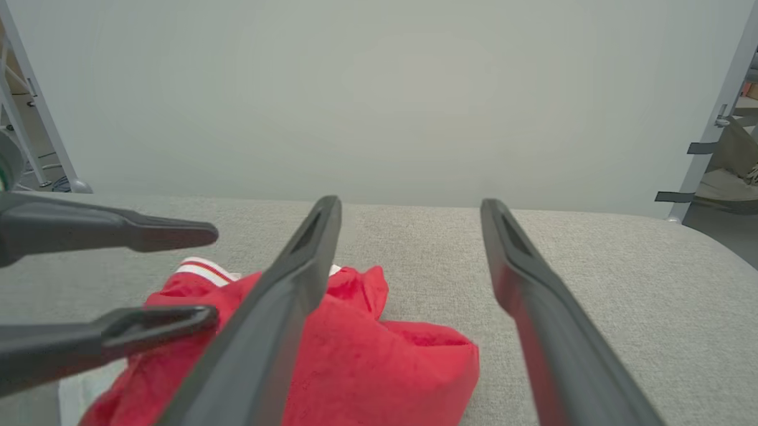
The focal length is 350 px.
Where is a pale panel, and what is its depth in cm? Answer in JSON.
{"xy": [371, 62], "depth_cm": 55.2}
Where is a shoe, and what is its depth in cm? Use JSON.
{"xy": [751, 179], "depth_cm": 92.5}
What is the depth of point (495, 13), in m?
0.503
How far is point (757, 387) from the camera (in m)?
0.213
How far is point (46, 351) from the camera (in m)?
0.097
